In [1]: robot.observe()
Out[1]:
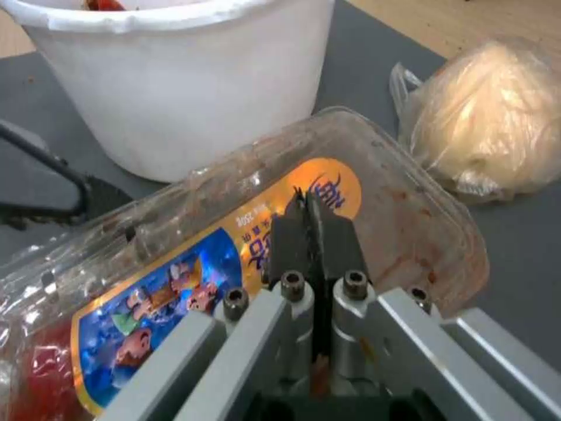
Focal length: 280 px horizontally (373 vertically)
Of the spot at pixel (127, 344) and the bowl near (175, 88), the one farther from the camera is the bowl near (175, 88).
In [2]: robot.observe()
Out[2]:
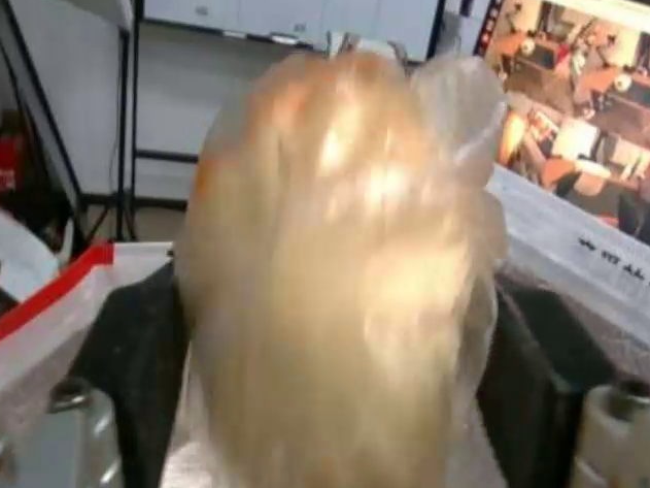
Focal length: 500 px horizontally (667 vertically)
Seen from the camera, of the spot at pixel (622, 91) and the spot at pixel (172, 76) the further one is the spot at pixel (172, 76).
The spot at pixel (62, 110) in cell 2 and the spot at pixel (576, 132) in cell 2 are 236.4 centimetres apart.
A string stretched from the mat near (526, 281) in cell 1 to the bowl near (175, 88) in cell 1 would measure 19.7 centimetres.
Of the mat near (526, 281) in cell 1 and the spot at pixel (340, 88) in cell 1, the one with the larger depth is the spot at pixel (340, 88) in cell 1.
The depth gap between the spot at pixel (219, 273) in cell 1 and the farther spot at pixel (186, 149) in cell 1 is 5.3 centimetres.
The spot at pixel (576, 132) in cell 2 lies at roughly 110.5 centimetres from the camera.
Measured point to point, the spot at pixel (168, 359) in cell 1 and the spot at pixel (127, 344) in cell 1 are 5.3 centimetres apart.
